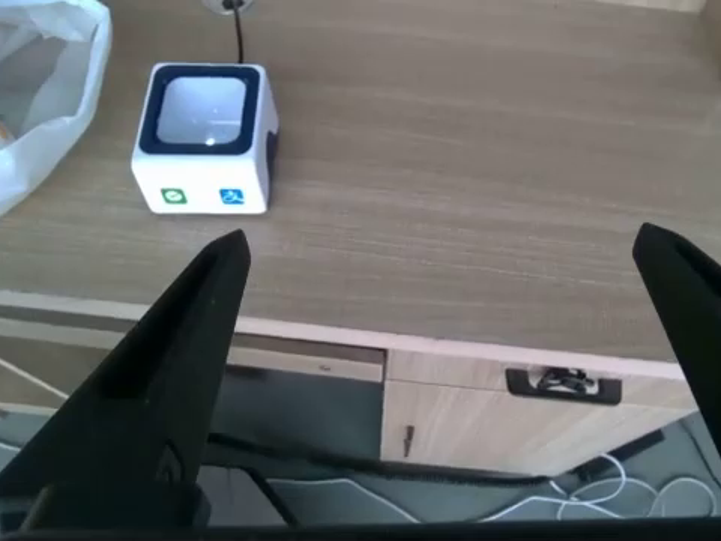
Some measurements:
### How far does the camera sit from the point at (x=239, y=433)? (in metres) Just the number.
1.011

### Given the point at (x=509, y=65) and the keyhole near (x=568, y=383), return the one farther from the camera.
point at (x=509, y=65)

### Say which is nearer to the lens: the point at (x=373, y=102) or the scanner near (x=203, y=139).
scanner near (x=203, y=139)

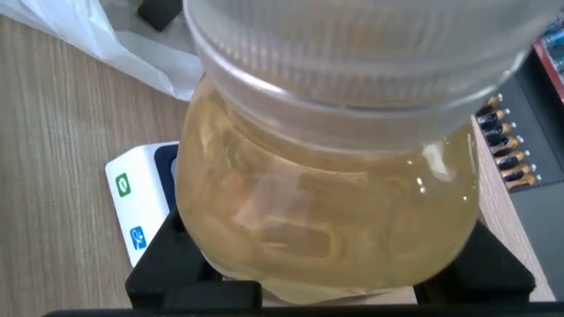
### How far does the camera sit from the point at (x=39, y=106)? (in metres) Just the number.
0.229

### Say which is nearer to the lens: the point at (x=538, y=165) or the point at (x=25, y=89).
point at (x=25, y=89)

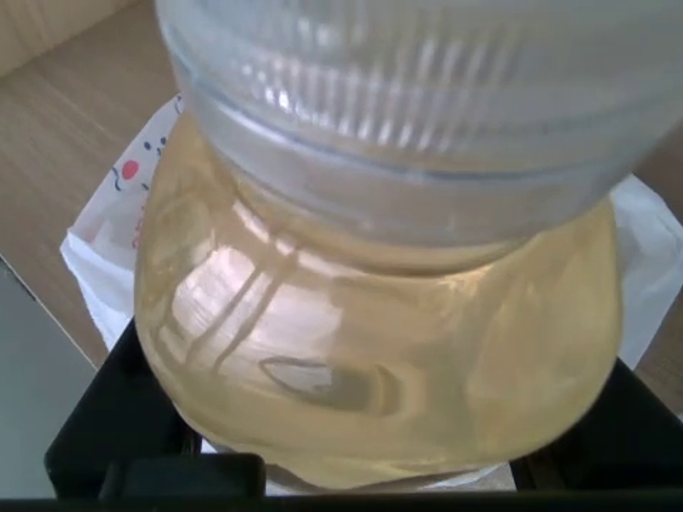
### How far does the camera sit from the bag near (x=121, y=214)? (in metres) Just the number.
0.228

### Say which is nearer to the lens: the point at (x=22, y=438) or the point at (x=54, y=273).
point at (x=54, y=273)

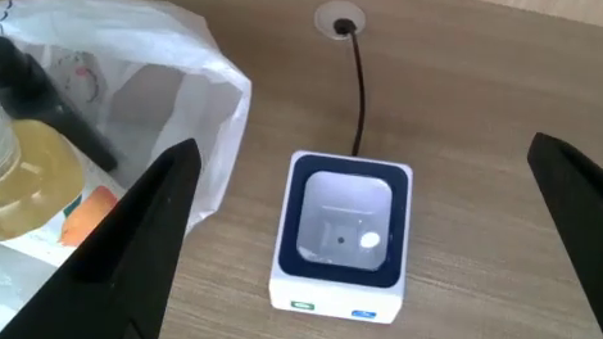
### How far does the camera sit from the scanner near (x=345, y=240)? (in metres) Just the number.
0.289

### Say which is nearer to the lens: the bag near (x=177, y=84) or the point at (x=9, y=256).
point at (x=9, y=256)

